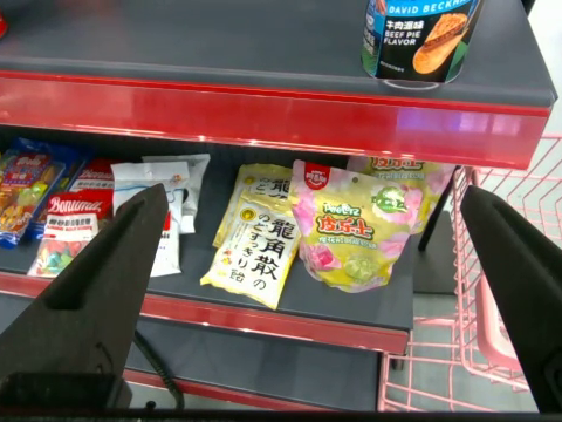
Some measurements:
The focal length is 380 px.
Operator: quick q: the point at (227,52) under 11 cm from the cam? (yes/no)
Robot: no
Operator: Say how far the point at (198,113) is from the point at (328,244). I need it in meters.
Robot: 0.337 m
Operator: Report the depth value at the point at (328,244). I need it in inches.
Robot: 21.9 in
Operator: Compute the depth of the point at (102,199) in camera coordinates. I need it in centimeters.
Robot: 69.2 cm
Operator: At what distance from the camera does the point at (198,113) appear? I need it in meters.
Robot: 0.264 m
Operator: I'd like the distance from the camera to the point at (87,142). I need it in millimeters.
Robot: 809 mm
